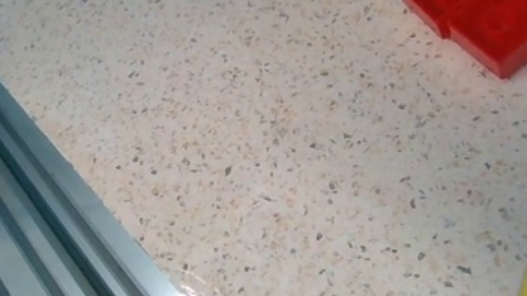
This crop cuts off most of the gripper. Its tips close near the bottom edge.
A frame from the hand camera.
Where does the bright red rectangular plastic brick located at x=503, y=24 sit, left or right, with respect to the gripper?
Right
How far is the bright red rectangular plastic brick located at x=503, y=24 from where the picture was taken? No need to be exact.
About 0.25 m
